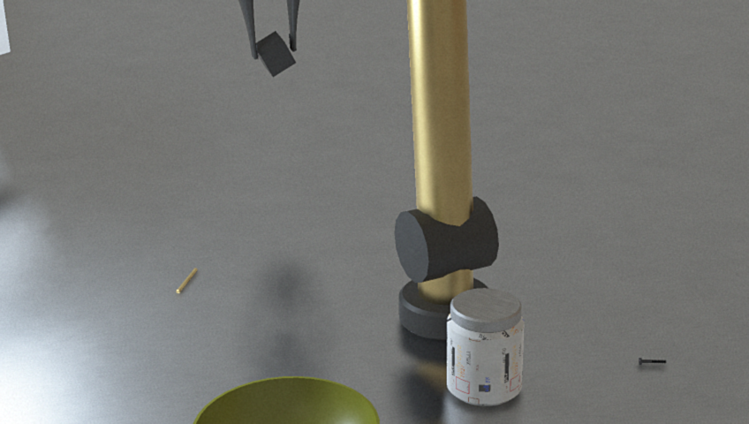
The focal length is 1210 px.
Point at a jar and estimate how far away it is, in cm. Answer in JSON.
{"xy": [485, 346], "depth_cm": 120.4}
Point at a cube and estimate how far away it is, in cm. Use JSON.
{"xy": [275, 54], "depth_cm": 173.3}
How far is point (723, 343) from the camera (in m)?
1.346
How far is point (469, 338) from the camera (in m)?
1.206
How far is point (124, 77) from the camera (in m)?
2.296
